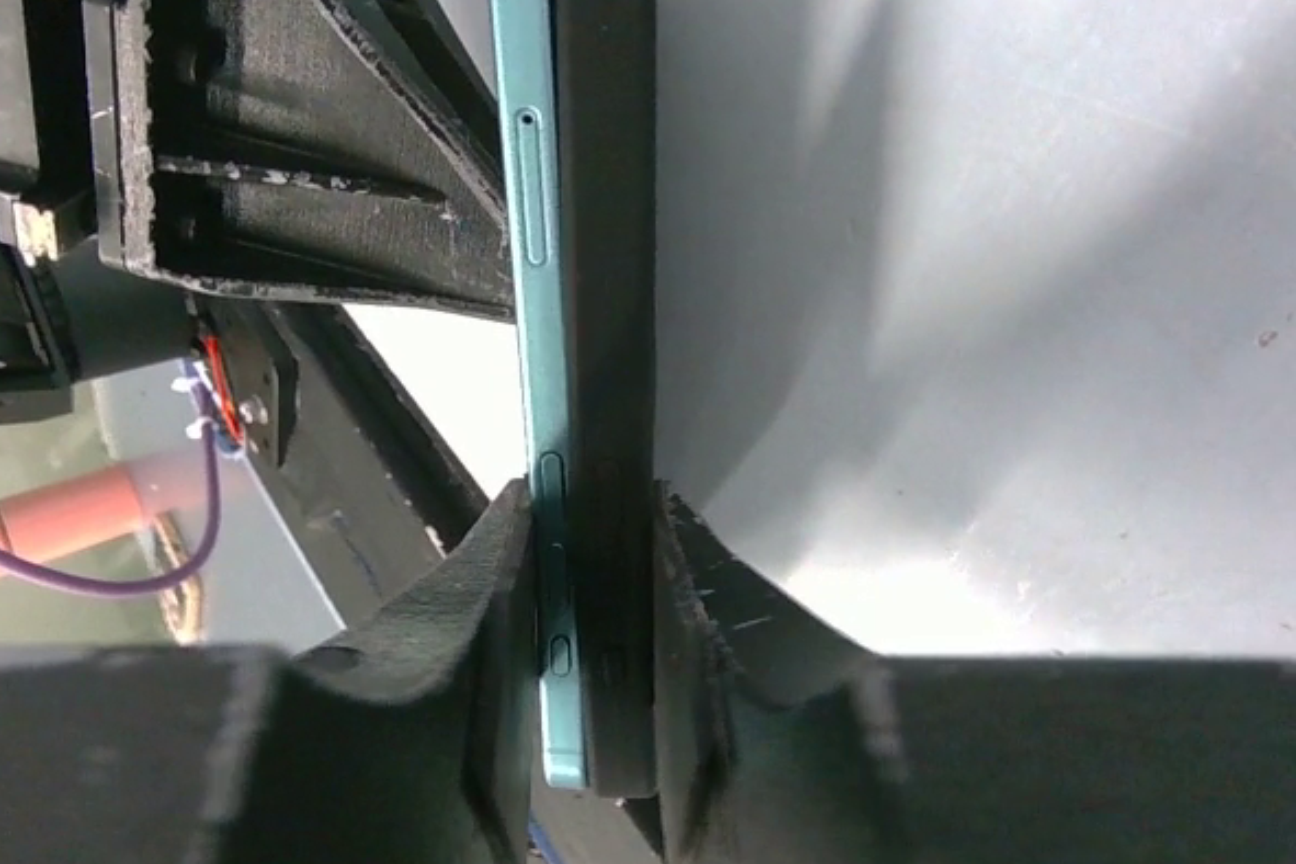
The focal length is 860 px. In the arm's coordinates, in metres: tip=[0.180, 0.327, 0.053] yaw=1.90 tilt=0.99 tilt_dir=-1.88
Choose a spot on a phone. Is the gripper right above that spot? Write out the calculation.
Phone: pixel (523, 134)
Spot straight below the gripper: (744, 439)
Offset right in the picture ≈ 0.009 m, after correcting for the viewing angle (in raw pixels, the point is left of the landing spot)
Offset up in the picture ≈ 0.061 m
Picture right, in the arm's axes = (cos(yaw), sin(yaw)) = (cos(1.90), sin(1.90)) = (-0.323, 0.946)
Picture up, in the arm's axes = (-sin(yaw), cos(yaw)) = (-0.946, -0.323)
Move = offset right × picture right + offset up × picture up = 0.009 × (-0.323, 0.946) + 0.061 × (-0.946, -0.323) = (-0.061, -0.011) m
New position = tip + move = (0.180, 0.327) + (-0.061, -0.011) = (0.119, 0.316) m
Length of the move = √((-0.061)² + (-0.011)²) = 0.062 m
Lined up (within 0.02 m)? 0.062 ≥ 0.02, so no
